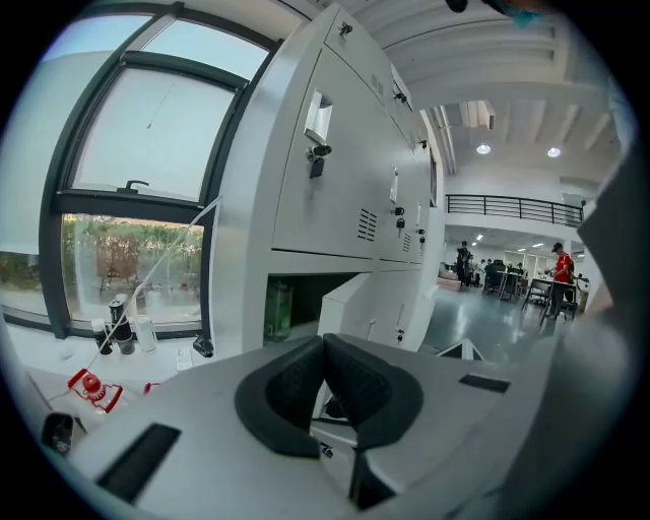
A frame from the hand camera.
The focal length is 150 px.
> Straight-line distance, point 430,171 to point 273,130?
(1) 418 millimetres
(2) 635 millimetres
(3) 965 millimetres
3
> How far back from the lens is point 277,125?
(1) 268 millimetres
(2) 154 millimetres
2
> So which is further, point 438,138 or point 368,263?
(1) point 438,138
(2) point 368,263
1
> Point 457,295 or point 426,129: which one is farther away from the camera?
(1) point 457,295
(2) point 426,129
1
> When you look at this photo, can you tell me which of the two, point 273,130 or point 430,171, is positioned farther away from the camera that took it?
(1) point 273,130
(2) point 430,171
2
